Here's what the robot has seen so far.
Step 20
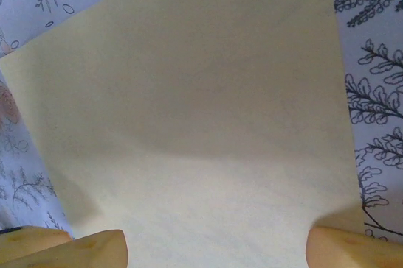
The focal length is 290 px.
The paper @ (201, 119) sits 4.1 centimetres from the gripper's fingertips.
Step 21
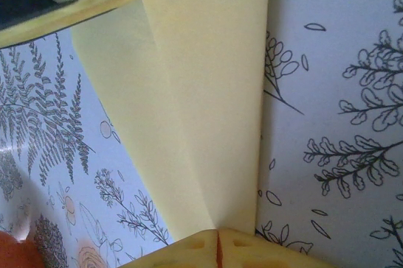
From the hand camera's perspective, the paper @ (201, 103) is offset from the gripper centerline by 4.3 centimetres up.
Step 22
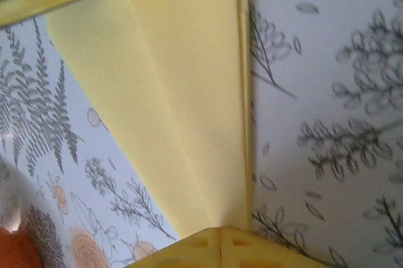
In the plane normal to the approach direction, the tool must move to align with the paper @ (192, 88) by 0.8 centimetres to the left and 4.8 centimetres up.
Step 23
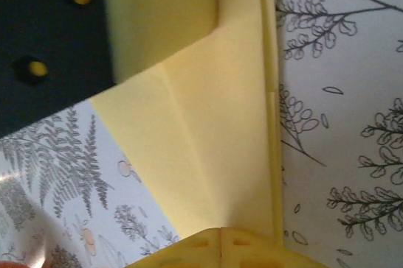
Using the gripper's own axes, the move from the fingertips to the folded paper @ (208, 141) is 0.4 centimetres to the left, 2.8 centimetres up and 1.7 centimetres forward.
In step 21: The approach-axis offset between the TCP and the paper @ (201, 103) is 1.2 centimetres.
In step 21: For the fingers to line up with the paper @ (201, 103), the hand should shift 0.6 centimetres to the left.
